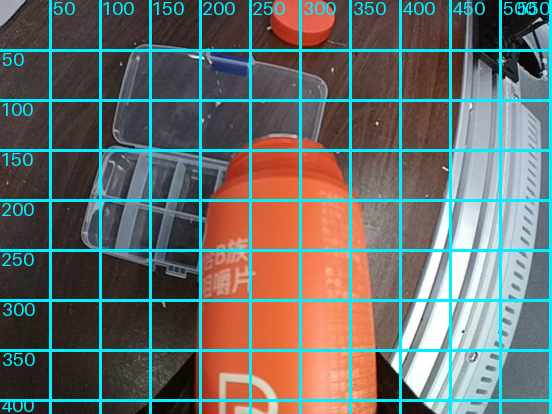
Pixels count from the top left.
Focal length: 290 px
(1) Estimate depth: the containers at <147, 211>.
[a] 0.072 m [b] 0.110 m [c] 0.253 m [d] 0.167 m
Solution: [d]
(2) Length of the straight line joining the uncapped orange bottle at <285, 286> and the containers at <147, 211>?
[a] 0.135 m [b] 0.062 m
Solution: [a]
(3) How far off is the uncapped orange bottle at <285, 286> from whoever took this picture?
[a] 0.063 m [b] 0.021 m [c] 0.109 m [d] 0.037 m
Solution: [a]
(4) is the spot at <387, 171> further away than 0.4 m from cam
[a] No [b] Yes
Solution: [a]
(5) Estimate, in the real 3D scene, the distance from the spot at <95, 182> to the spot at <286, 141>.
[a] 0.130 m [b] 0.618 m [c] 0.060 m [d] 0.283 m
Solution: [a]
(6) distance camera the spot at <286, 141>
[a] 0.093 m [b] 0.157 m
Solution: [a]
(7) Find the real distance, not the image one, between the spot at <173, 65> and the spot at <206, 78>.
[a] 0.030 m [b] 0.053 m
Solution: [a]
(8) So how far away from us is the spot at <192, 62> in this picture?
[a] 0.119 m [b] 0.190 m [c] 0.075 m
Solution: [b]
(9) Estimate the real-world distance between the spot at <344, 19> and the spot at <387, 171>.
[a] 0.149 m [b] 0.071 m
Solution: [a]
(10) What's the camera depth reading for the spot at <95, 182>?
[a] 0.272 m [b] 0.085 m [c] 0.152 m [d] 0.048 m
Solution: [c]
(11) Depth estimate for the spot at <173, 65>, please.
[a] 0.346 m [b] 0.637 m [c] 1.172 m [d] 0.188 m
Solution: [d]
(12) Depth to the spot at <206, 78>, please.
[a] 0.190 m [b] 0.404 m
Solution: [a]
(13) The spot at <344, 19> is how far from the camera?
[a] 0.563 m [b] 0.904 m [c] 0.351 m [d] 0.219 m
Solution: [d]
